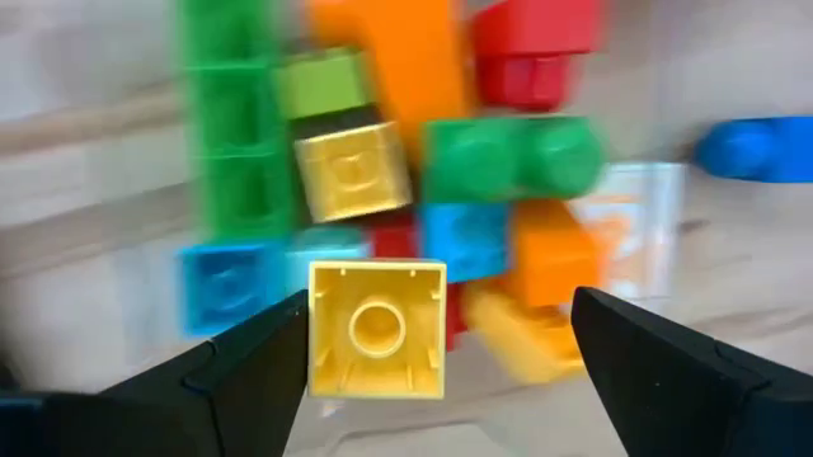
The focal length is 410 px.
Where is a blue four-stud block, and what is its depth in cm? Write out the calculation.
Location: (464, 227)
Endpoints: (421, 243), (506, 243)
Size in pixels = 506 - 421 = 85 px
Physical size ≈ 3.3 cm
Depth = focal length · physical size / size in pixels = 410 · 3.3 / 85 = 15.9 cm
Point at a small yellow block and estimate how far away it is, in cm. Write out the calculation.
Location: (376, 298)
Endpoints: (377, 262), (377, 397)
Size in pixels = 397 - 262 = 135 px
Physical size ≈ 3.3 cm
Depth = focal length · physical size / size in pixels = 410 · 3.3 / 135 = 10.0 cm
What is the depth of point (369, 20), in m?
0.146
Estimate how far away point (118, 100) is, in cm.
18.4
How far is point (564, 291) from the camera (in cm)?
15.4
